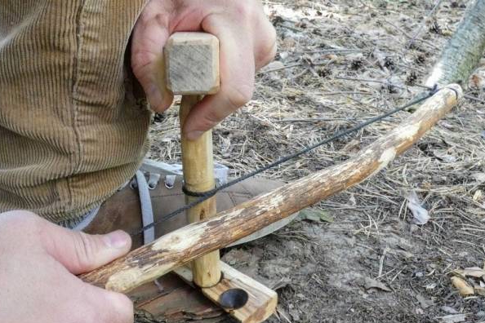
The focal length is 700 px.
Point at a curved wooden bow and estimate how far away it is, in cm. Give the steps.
Pixel: (270, 205)
Edges: (100, 286), (460, 97)
Size in pixels = √((460 − 100)² + (286 − 97)²) = 407 px
Physical size ≈ 29.9 cm
Distance from the camera = focal length × physical size ÷ size in pixels = 700 × 29.9 ÷ 407 = 51.4 cm
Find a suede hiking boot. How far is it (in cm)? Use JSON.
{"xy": [157, 204], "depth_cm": 62.6}
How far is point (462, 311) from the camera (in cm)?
61.2
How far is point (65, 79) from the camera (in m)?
0.484
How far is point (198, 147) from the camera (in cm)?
52.7
